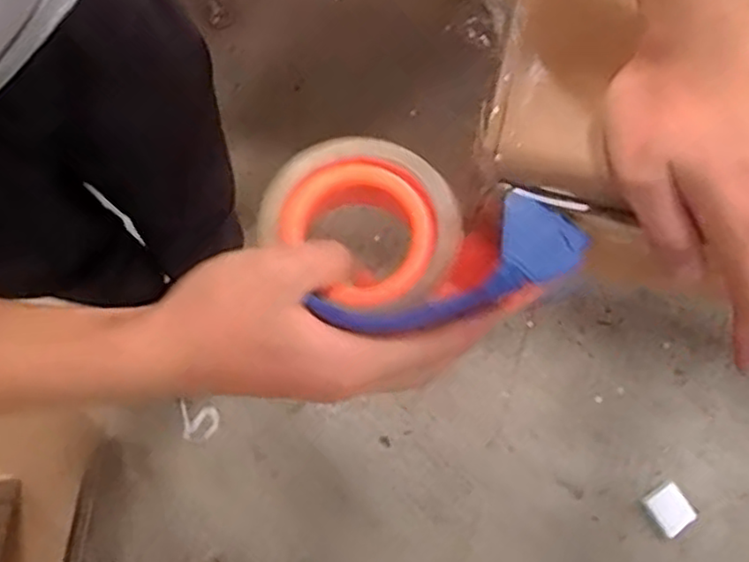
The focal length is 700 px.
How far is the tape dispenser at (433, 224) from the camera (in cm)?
34.6
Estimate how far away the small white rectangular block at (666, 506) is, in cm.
117.7
